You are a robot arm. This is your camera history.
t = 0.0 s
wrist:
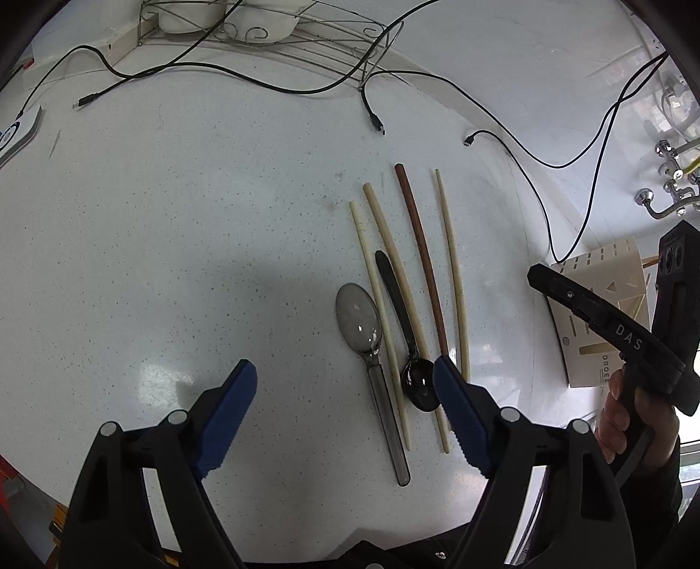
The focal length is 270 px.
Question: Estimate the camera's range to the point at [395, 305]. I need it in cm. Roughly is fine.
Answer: about 21 cm

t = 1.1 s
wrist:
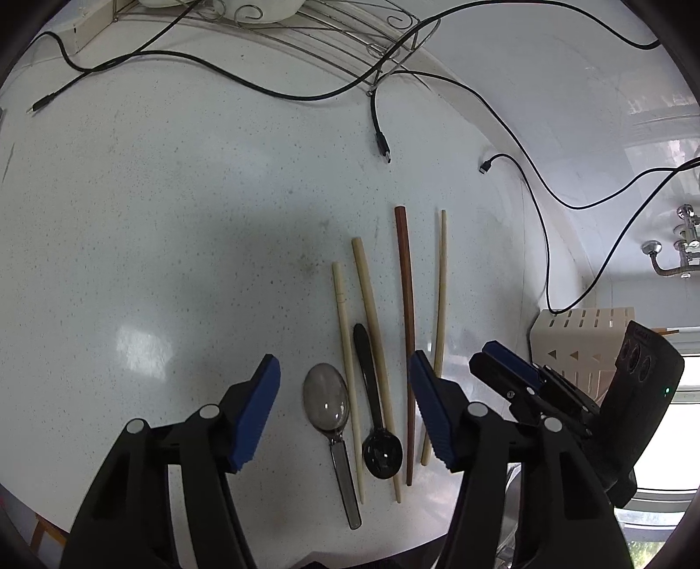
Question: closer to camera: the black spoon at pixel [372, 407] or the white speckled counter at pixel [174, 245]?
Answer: the white speckled counter

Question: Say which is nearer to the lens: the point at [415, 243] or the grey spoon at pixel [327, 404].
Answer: the grey spoon at pixel [327, 404]

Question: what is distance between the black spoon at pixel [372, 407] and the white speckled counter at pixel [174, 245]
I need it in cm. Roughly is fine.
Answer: about 18 cm

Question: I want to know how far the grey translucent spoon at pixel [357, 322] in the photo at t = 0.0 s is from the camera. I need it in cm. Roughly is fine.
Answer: about 19 cm

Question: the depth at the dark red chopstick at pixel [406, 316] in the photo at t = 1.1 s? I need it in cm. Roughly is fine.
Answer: about 21 cm

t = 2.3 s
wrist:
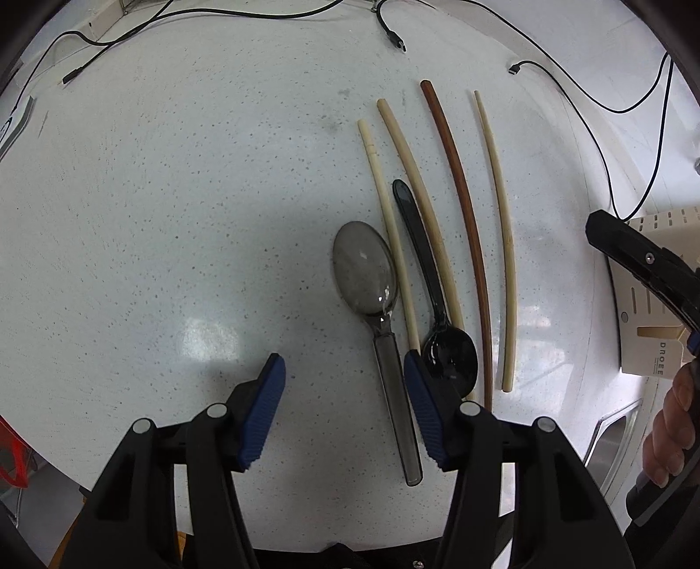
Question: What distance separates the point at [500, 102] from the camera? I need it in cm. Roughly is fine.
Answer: about 18 cm

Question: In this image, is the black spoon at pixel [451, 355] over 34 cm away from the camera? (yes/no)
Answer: no

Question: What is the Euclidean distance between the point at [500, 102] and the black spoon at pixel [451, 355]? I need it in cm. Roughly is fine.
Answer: about 23 cm

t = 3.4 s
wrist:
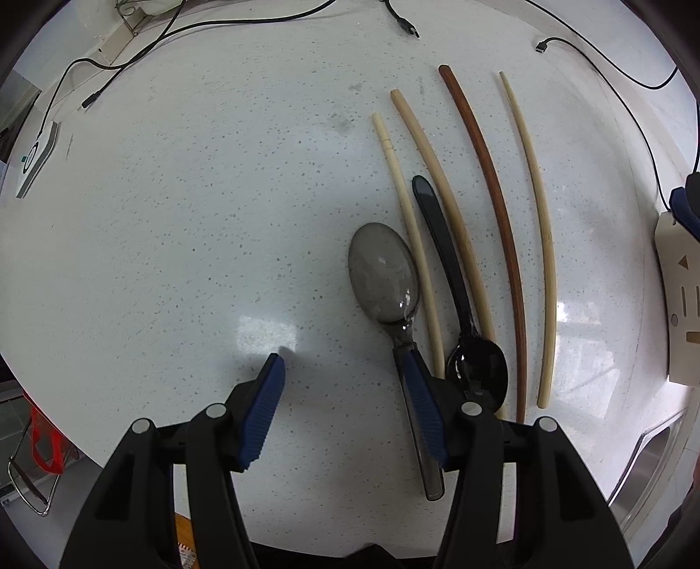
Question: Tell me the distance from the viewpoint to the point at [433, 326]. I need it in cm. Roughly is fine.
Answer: about 13 cm

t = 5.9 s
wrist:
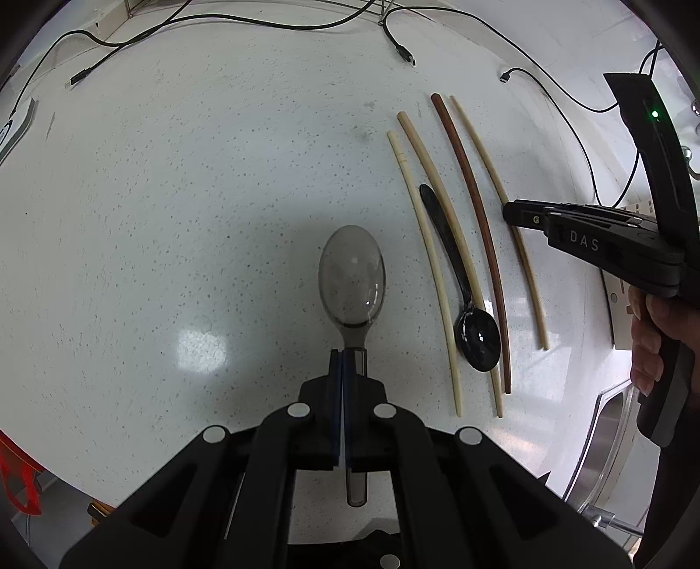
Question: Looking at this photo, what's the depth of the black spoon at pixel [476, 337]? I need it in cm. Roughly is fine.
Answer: about 16 cm

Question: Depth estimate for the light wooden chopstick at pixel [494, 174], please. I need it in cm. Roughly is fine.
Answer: about 19 cm

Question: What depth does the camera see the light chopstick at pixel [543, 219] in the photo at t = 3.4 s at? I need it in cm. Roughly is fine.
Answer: about 13 cm

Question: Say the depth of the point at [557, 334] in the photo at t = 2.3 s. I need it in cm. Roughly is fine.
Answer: about 17 cm

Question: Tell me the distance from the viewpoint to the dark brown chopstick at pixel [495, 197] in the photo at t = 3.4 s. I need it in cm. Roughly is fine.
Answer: about 13 cm

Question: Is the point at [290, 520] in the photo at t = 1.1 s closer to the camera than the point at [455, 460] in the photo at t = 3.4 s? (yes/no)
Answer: no

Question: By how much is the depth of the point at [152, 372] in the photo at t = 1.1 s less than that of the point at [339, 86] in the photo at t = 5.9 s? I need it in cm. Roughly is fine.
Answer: 4 cm

